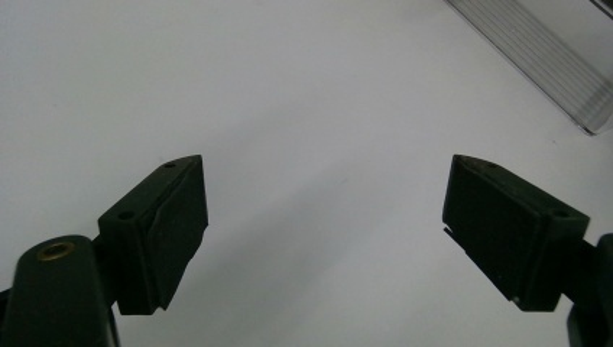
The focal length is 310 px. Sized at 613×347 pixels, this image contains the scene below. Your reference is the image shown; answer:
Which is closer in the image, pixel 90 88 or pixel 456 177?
pixel 456 177

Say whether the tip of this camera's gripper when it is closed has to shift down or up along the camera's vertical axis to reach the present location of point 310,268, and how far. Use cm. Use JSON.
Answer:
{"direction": "down", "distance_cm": 5.1}

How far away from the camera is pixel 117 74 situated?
0.196 metres

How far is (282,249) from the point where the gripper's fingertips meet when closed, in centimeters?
8.0

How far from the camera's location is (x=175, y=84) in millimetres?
202

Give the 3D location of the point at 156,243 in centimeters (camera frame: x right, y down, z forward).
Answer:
(-3.4, 1.6, 7.2)

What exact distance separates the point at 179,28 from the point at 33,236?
0.158 meters

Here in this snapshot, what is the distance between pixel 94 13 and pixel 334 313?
0.804 ft

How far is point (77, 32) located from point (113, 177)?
0.107 metres

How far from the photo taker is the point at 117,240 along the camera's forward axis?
0.067m

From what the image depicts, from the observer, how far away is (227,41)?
0.747 ft

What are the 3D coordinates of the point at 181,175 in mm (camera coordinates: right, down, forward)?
(-35, 1, 87)

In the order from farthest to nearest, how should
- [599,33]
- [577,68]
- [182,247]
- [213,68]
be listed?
[599,33], [577,68], [213,68], [182,247]

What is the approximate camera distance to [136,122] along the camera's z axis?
186mm

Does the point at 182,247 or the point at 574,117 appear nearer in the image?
the point at 182,247

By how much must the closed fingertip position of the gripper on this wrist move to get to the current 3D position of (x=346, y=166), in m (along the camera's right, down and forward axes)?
(0.016, -0.006, 0.097)

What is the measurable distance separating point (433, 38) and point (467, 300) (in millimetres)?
225

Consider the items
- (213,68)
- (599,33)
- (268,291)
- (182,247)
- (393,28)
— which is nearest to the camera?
(182,247)

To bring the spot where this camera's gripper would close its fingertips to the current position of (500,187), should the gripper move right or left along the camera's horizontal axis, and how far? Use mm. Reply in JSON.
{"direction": "right", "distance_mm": 40}

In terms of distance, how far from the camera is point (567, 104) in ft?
0.962

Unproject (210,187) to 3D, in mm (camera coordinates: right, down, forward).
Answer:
(-55, 8, 181)

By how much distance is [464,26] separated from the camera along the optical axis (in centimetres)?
30.8

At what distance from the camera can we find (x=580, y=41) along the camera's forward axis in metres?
0.344

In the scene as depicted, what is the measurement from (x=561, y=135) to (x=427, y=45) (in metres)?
0.144

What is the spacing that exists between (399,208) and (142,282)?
0.168 m

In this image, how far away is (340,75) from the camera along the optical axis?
241 millimetres

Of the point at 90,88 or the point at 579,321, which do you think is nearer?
the point at 579,321
